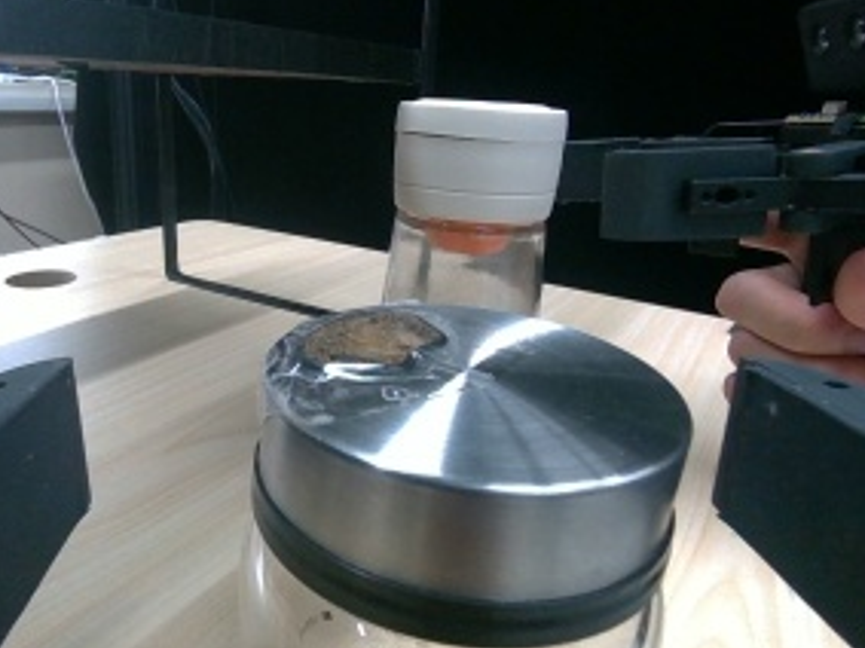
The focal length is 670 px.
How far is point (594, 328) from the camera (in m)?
0.46
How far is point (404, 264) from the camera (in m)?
0.24
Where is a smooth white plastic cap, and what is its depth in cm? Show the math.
Location: (478, 148)
Opposite edges: (395, 154), (559, 168)
Size in the image = sqrt((559 - 395)^2 + (168 - 154)^2) = 165 px
Physical size: about 5.5 cm
Depth = focal length * physical size / size in the image = 670 * 5.5 / 165 = 22.3 cm
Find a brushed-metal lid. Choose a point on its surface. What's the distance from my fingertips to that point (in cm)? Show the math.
Where the fingertips would meet: pixel (398, 374), depth: about 11.4 cm
Brushed-metal lid: pixel (475, 435), depth: about 8.4 cm
Ahead = object depth - fingertip depth = 8.4 - 11.4 = -3.0 cm
Right of the fingertips: about 0.7 cm
Down from the fingertips: about 0.6 cm
Distance = sqrt(ahead^2 + right^2 + down^2) = sqrt((-3.0)^2 + 0.7^2 + 0.6^2) = 3.1 cm
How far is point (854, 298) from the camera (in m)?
0.22
